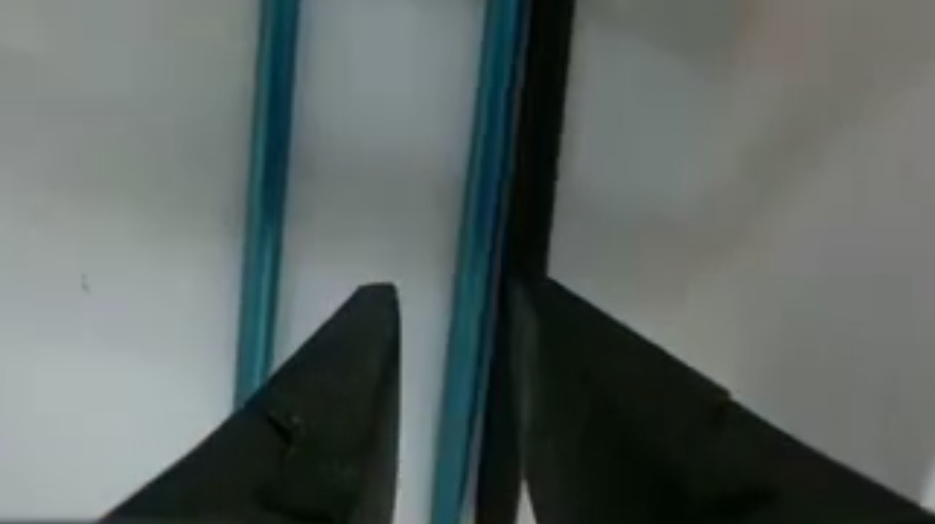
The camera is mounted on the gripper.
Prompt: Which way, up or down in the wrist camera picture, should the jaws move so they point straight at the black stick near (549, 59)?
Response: up

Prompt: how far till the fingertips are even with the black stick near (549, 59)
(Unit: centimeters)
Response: around 2.1 centimeters

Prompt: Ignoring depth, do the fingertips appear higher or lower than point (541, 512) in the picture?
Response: higher

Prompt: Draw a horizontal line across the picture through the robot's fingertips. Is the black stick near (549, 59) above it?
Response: yes

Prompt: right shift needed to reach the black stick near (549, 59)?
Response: yes

